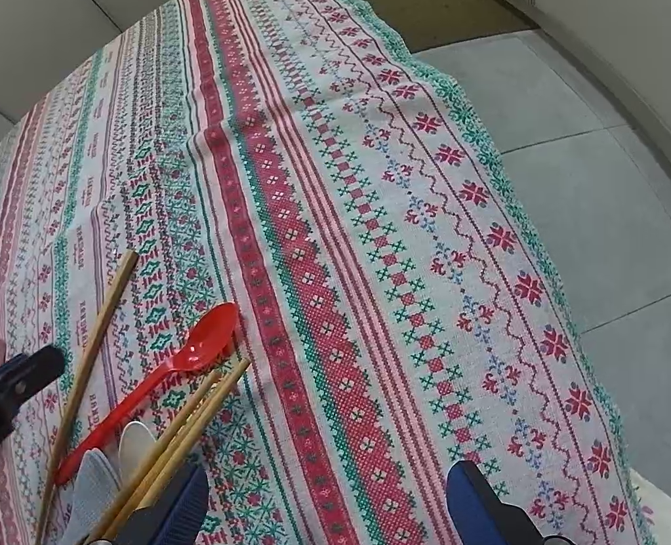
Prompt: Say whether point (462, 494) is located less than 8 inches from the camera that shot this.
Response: Yes.

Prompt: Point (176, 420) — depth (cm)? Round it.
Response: 19 centimeters.

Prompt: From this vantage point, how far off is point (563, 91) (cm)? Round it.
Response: 62 centimeters.

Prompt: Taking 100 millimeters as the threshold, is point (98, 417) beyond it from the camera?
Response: Yes.

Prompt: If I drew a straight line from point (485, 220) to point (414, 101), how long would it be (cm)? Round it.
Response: 9 centimeters.

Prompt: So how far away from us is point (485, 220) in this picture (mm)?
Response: 197 millimeters.

